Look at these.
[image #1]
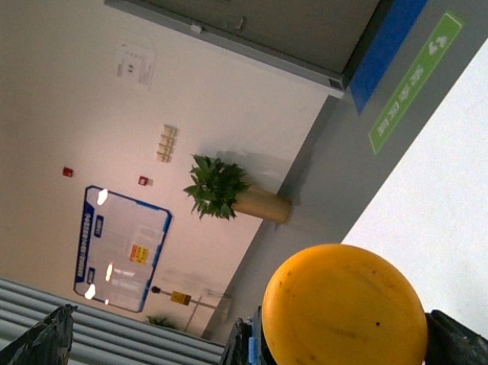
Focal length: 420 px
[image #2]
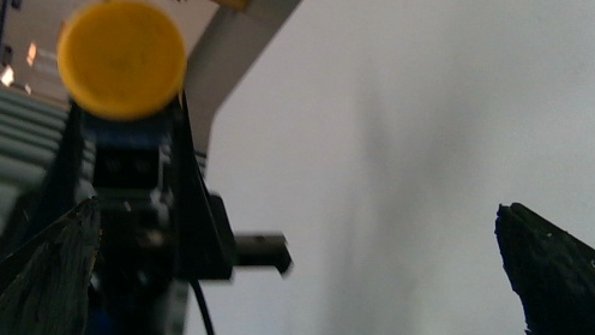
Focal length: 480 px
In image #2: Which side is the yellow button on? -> left
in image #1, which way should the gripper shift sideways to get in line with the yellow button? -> right
